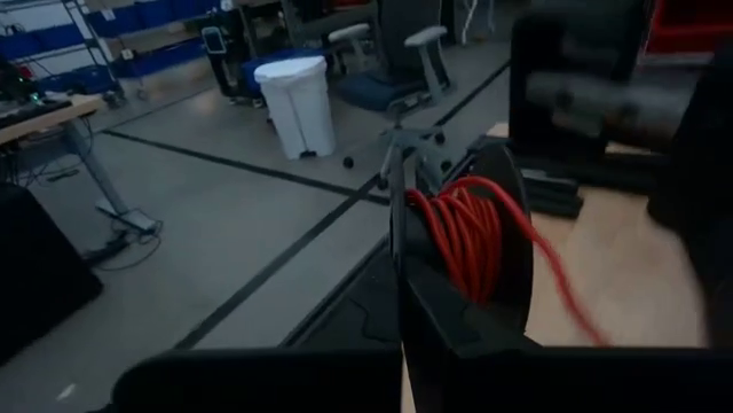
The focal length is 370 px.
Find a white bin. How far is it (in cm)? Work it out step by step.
Pixel: (291, 79)
Edge pixels: (269, 111), (329, 104)
Span in pixels = sqrt((329 - 269)**2 + (111 - 104)**2) = 60 px
Actual span ~ 39.6 cm
Distance = focal length * actual span / span in pixels = 370 * 39.6 / 60 = 244.2 cm
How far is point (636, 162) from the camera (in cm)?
50.8
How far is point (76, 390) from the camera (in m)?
1.31
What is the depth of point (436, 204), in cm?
12.8
